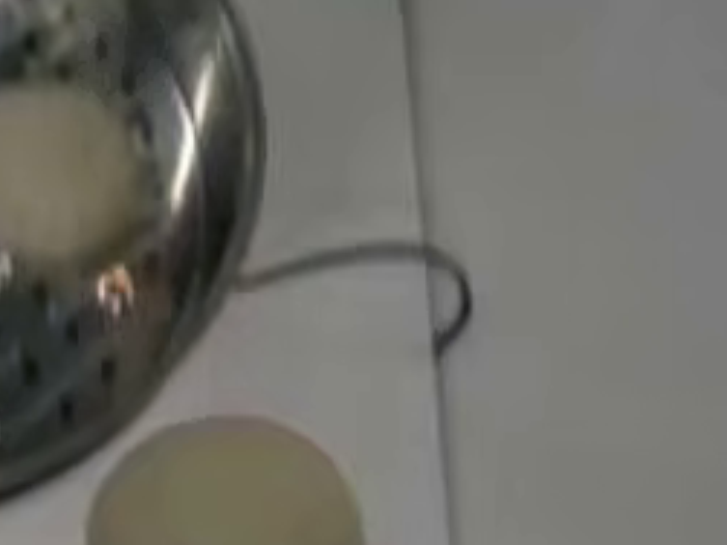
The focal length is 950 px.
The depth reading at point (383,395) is sixty-one centimetres.
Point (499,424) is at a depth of sixty-three centimetres.
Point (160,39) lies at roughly forty-two centimetres from the camera.
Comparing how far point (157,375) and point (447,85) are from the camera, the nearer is point (157,375).
